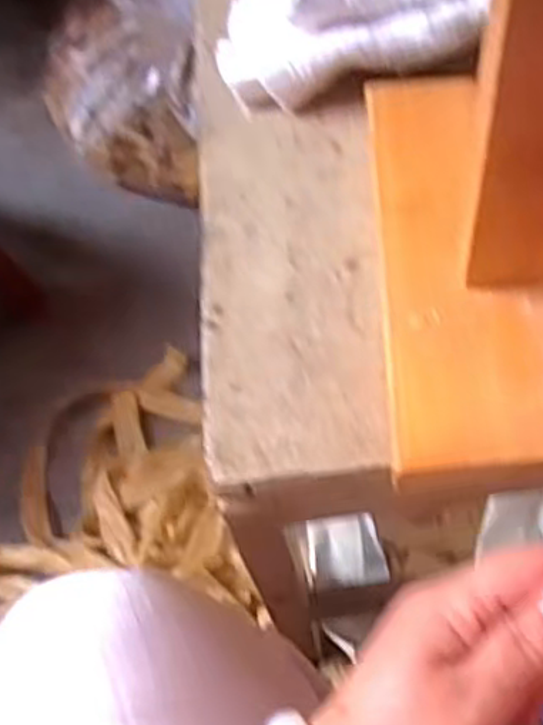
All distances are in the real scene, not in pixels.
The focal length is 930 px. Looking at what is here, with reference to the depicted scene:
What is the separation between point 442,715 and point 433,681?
0.036 ft

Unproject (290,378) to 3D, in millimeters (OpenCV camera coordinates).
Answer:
(9, 8, 426)

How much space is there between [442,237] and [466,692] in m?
0.213

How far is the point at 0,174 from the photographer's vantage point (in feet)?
3.526

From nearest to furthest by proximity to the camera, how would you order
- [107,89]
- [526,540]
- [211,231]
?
1. [211,231]
2. [526,540]
3. [107,89]

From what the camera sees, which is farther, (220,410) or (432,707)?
(220,410)

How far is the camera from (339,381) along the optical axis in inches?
16.63

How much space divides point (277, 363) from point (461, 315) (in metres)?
0.088

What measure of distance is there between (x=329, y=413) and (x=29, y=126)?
0.820m

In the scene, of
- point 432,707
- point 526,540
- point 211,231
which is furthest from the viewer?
point 526,540

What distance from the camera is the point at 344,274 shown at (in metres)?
0.451

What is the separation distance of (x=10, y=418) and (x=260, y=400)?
0.585 meters

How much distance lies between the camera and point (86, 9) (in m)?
1.111

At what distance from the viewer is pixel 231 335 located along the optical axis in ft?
1.450

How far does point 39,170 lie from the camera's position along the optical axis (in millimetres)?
1080

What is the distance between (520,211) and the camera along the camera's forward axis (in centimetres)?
35.8

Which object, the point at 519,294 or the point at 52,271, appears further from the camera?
the point at 52,271

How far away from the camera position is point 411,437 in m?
0.378

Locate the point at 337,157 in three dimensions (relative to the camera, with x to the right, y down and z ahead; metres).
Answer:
(0.035, -0.105, 0.486)

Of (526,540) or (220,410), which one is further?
(526,540)

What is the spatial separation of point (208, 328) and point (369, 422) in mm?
91

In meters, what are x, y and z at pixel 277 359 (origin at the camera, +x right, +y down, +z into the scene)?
(0.003, -0.001, 0.432)

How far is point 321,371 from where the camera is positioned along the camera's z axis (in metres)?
0.426
